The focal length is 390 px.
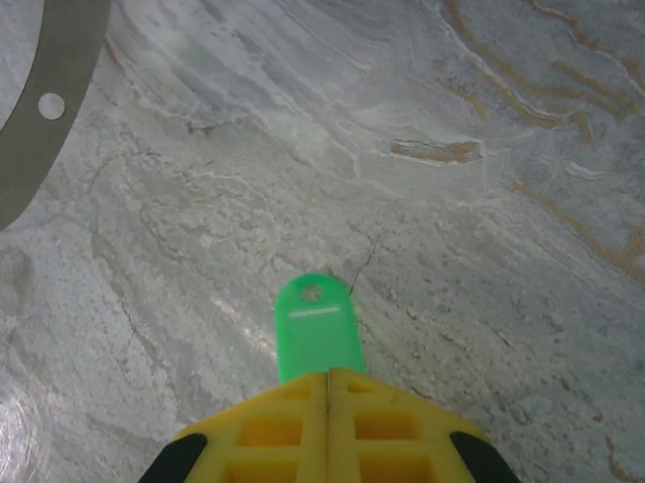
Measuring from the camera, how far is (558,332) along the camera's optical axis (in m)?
0.096

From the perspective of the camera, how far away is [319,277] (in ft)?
0.383

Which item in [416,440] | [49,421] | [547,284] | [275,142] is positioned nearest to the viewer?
[416,440]

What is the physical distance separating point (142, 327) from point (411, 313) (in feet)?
0.315

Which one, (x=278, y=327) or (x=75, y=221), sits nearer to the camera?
(x=278, y=327)

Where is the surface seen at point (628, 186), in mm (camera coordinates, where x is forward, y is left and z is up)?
(93, -72, 13)

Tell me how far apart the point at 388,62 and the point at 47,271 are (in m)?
0.154

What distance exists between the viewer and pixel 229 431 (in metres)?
0.066

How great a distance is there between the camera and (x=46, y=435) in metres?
0.154

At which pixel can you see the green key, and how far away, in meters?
(317,324), 0.111 meters

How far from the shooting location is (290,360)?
108 millimetres

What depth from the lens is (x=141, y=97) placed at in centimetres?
14.9

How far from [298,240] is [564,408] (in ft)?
0.269

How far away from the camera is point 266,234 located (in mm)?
126

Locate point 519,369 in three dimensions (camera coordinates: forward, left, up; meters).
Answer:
(0.098, -0.049, -0.032)

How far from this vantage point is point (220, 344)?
5.08 inches

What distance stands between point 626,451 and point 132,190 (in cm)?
16.7

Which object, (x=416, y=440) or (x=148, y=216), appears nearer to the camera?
(x=416, y=440)
